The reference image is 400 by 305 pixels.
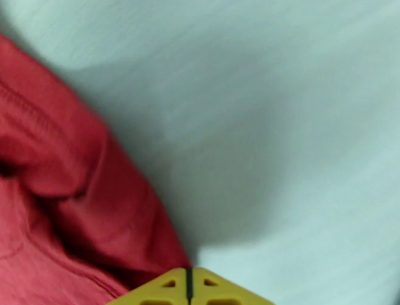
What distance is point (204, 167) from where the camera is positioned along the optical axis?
0.283ft

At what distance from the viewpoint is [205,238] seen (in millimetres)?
98

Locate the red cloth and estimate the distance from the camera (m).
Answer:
[43, 208], 0.093 m

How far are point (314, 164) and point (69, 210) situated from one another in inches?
3.65

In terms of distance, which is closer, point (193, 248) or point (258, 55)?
point (258, 55)

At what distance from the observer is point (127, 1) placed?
0.067m

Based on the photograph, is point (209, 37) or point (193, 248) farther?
point (193, 248)

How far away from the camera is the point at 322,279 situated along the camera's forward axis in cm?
10.3

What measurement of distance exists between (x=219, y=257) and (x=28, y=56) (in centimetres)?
11.2

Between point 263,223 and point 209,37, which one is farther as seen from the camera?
point 263,223

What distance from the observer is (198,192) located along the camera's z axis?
0.295 feet

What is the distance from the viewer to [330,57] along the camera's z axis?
68 millimetres

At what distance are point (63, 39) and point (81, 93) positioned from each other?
0.022 meters

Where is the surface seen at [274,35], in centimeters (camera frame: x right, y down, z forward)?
(2.2, -3.5, 6.8)

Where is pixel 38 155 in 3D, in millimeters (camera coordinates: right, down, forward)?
(-63, 1, 85)

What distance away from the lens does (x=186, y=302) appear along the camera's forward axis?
0.214 ft

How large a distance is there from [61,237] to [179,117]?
76mm

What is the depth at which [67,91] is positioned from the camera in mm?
77
